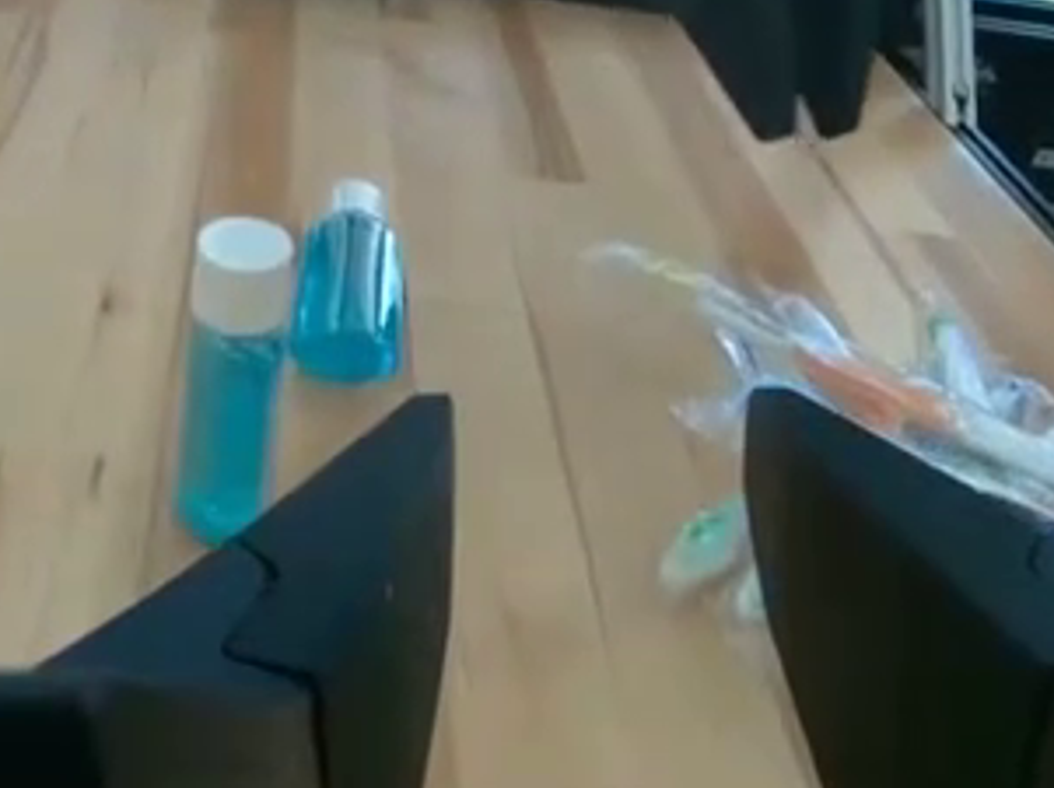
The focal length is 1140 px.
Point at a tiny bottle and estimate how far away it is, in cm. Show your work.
Pixel: (239, 281)
Endpoints: (190, 376), (276, 387)
Span in the image = sqrt((276 - 190)^2 + (387 - 376)^2) = 87 px
Actual span: about 2.1 cm
Depth = focal length * actual span / span in the image = 1140 * 2.1 / 87 = 27.5 cm
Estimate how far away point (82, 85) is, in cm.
49.3
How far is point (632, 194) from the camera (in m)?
0.505
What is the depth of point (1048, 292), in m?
0.504
